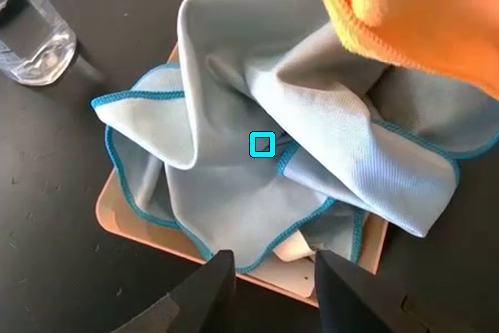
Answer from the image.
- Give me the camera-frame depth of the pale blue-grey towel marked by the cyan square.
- 197 mm
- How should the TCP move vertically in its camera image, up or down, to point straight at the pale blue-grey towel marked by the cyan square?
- up
